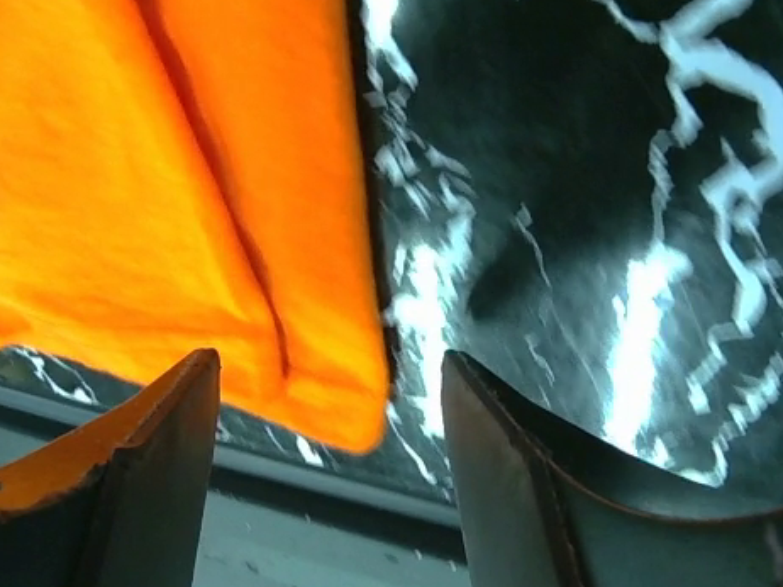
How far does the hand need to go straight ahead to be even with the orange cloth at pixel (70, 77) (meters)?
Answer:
0.037
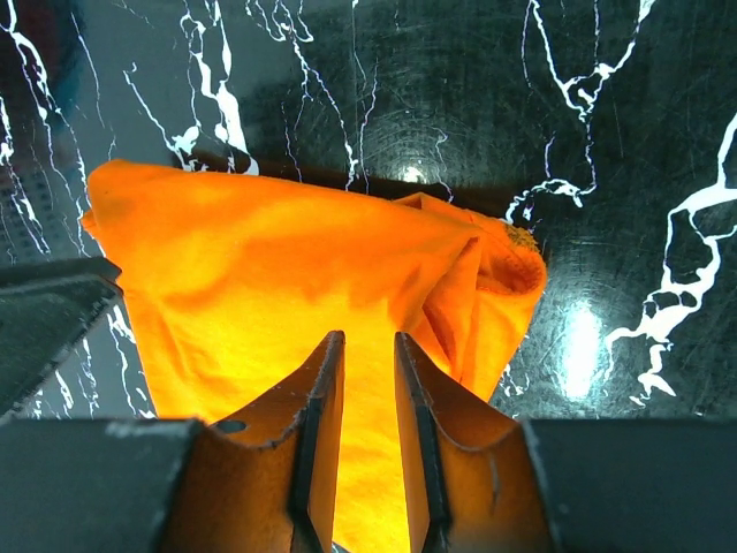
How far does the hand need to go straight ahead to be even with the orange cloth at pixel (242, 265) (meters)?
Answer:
0.051
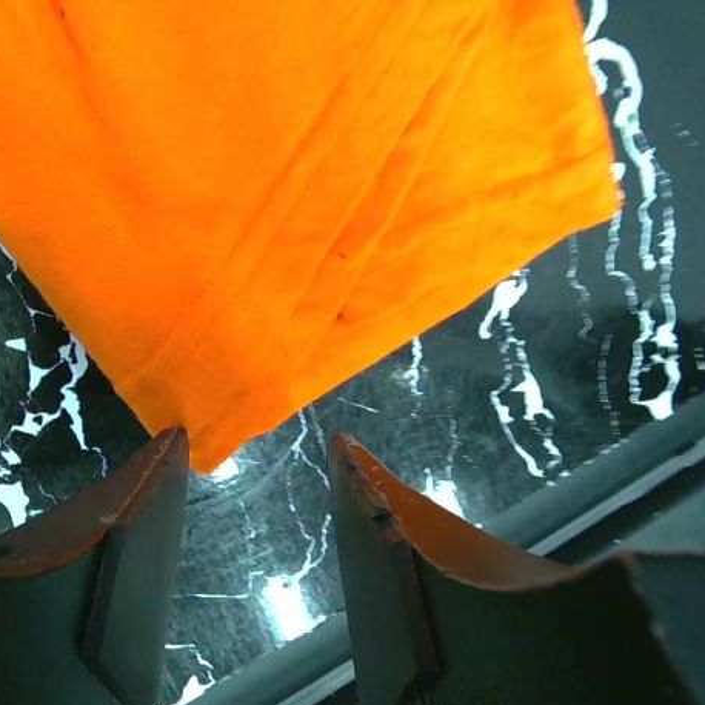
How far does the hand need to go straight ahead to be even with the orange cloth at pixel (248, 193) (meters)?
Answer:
0.049
